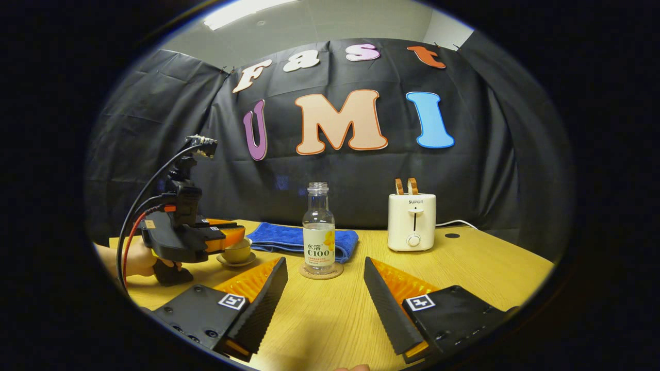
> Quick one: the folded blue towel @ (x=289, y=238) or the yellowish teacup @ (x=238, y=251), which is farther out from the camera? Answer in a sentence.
The folded blue towel, it's more distant.
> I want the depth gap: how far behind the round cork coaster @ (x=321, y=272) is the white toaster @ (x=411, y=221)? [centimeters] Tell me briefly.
About 7.4 cm.
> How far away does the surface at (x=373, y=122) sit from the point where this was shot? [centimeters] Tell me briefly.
Maybe 58.2 cm.
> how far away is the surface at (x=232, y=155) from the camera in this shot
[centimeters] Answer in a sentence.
I'd say 80.7 cm.
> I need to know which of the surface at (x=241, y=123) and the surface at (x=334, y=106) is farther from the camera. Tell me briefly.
the surface at (x=241, y=123)
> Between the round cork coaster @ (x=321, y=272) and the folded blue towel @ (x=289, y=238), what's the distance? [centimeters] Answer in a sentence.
It comes to 19.5 cm.
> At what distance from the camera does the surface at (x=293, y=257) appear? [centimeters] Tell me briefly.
Maybe 38.5 cm.
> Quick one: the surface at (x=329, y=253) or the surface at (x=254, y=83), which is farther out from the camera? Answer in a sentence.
It would be the surface at (x=254, y=83).
